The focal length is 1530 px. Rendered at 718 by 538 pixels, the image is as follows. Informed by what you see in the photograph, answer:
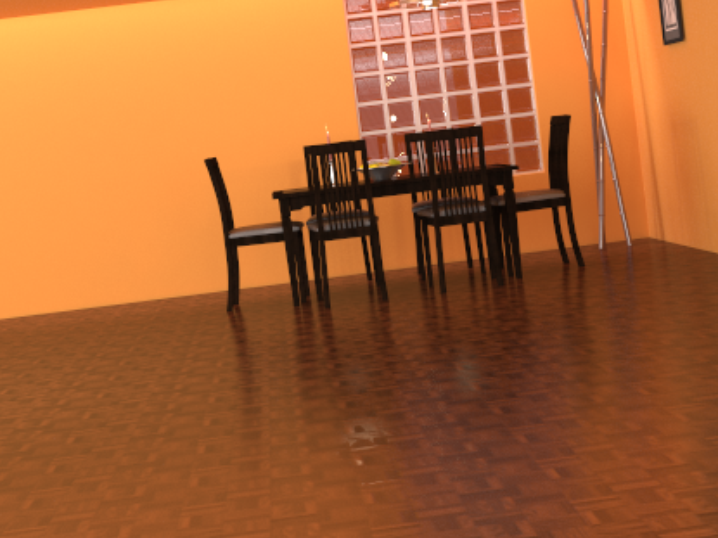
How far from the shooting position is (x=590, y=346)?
5.32 metres

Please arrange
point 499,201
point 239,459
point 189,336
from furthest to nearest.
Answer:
point 499,201 → point 189,336 → point 239,459

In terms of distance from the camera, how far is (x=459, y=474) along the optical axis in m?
3.63

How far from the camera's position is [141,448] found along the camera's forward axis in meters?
4.45

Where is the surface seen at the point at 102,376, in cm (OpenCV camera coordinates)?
(-101, 42, 608)

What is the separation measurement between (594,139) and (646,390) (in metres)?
4.73

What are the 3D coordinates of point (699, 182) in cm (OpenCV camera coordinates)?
(179, -46, 804)

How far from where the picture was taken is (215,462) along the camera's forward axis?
4118 mm

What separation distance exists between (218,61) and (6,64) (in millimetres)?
1251

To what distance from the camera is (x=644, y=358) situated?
16.2 feet

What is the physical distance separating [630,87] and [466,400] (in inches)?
198

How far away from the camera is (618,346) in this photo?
5.24 meters

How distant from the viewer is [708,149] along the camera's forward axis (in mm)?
7799

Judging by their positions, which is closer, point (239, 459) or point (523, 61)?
point (239, 459)

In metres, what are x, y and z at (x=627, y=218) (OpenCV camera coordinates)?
(1.62, -0.31, 9.28)

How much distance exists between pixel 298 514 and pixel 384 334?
2.88 meters

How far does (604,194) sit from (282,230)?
219cm

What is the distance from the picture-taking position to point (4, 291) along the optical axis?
9.08m

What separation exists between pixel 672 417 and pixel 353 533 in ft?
3.72

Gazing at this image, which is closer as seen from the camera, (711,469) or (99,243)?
(711,469)

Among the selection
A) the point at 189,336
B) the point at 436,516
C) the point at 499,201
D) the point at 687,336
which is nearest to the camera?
the point at 436,516

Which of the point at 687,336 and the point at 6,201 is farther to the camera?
the point at 6,201

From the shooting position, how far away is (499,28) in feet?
30.1
